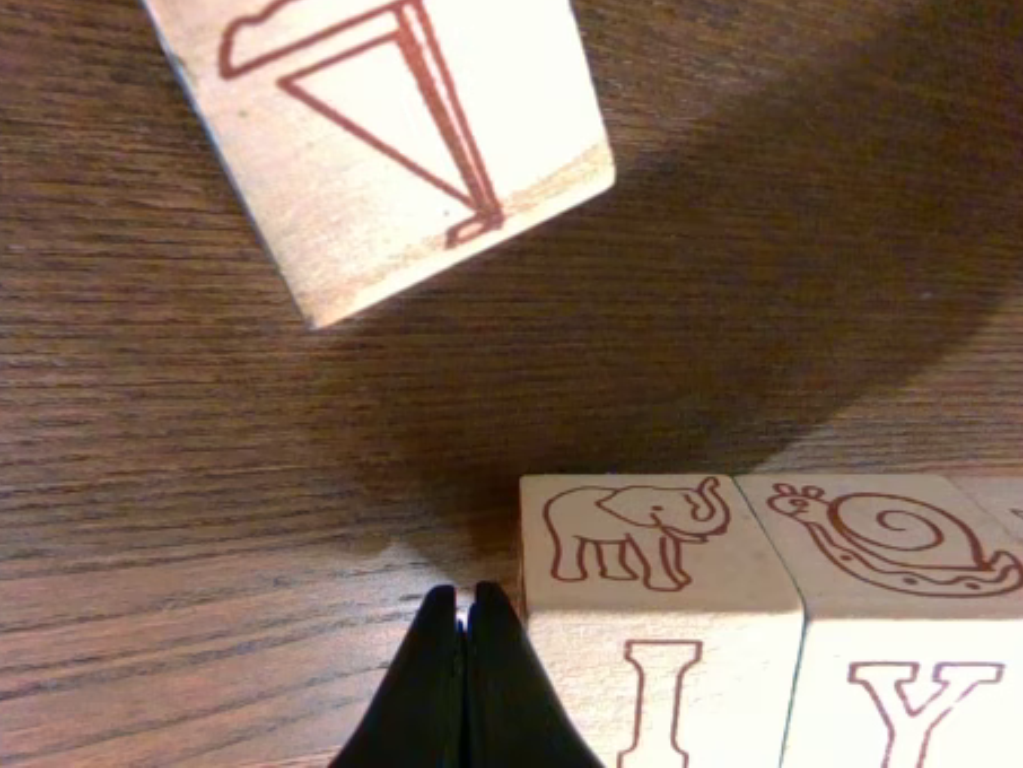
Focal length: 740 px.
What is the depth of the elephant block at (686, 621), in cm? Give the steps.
True size ~ 3.0 cm
Opposite edges: (525, 621), (802, 621)
Apparent size = 802 - 525 = 277 px
Depth = focal length * true size / apparent size = 740 * 3.0 / 277 = 8.0 cm
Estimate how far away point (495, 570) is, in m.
0.113
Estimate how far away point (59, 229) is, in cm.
7.8
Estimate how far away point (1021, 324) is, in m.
0.137
